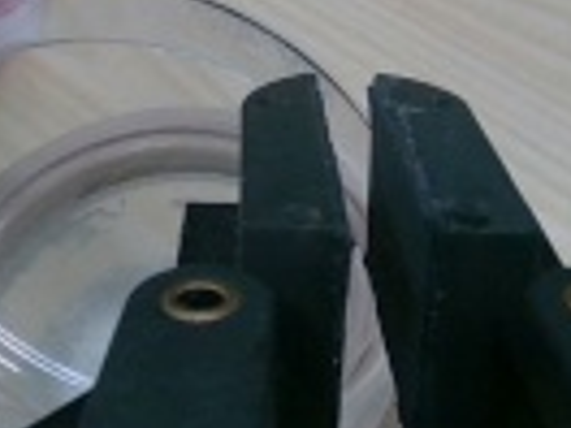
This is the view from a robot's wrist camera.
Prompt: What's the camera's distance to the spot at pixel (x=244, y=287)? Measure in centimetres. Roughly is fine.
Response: 7

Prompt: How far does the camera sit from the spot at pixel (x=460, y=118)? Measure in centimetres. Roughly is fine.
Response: 10

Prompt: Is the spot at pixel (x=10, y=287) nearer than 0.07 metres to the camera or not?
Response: No

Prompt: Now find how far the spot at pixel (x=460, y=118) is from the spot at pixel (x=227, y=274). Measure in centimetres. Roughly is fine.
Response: 3

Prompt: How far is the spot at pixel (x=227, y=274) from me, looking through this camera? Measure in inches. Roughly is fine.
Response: 3

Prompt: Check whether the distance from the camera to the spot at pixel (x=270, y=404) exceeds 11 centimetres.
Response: No

